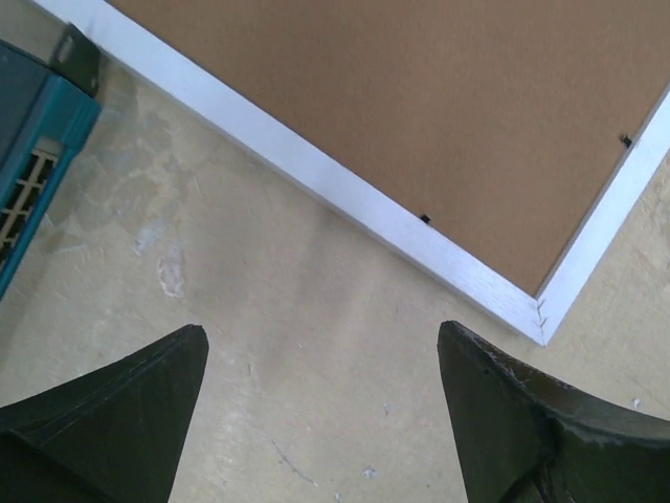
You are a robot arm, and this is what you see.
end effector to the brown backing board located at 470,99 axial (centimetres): 13
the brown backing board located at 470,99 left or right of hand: right
